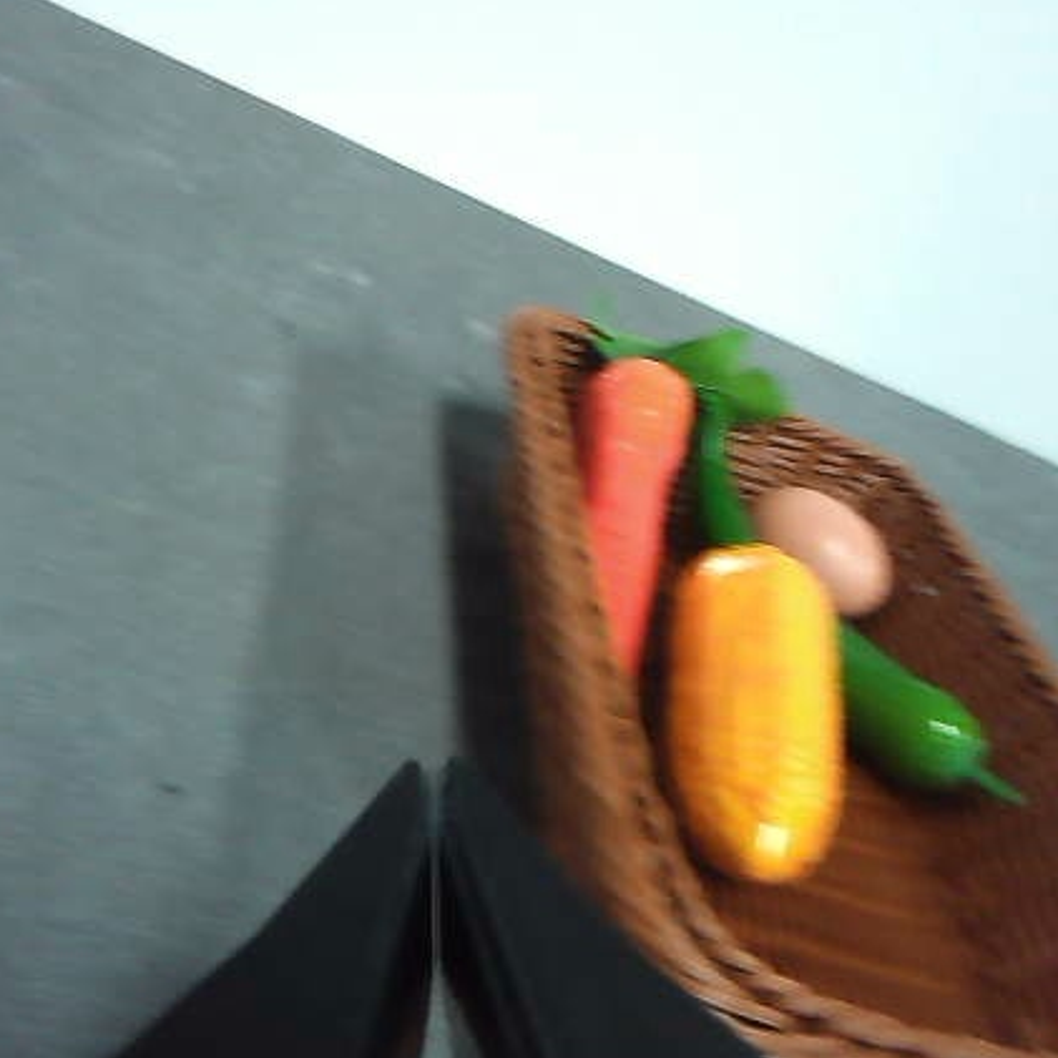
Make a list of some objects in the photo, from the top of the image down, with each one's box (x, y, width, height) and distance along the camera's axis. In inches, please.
1. orange carrot: [578, 357, 118, 317], 15.3 in
2. brown egg: [754, 488, 138, 128], 16.7 in
3. yellow vegetable: [666, 543, 178, 339], 11.3 in

